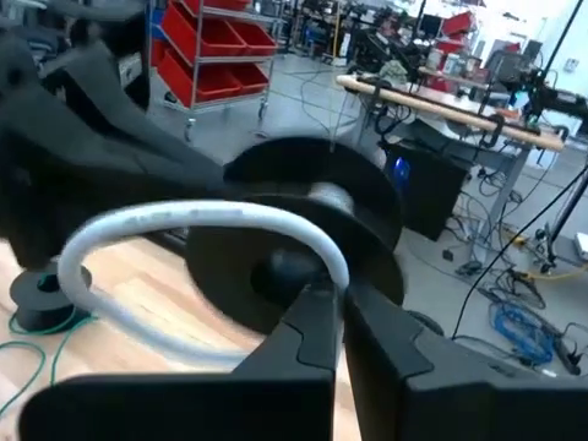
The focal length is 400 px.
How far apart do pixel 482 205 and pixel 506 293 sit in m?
0.700

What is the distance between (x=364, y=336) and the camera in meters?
0.078

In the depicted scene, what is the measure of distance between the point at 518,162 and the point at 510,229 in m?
0.650

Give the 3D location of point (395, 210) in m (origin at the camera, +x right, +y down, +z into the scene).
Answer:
(0.034, -0.003, 0.132)

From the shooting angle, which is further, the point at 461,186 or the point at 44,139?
the point at 461,186

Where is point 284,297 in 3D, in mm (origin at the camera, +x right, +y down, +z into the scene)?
(-3, 24, 126)

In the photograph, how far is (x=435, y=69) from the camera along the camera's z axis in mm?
2205

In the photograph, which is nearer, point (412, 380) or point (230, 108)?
point (412, 380)

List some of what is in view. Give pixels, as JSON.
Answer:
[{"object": "white cord", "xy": [203, 213]}]

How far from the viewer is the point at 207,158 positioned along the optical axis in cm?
14.5

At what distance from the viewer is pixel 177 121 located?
3.242 m

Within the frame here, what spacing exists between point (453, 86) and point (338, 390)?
222.4 centimetres

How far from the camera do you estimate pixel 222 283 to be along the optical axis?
13.3 centimetres

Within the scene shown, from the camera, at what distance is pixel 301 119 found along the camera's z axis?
13.568 ft

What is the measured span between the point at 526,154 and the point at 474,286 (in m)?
0.802

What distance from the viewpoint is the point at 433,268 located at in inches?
83.34

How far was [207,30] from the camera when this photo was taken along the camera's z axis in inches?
115.21

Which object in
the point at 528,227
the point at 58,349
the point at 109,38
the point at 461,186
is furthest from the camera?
the point at 528,227
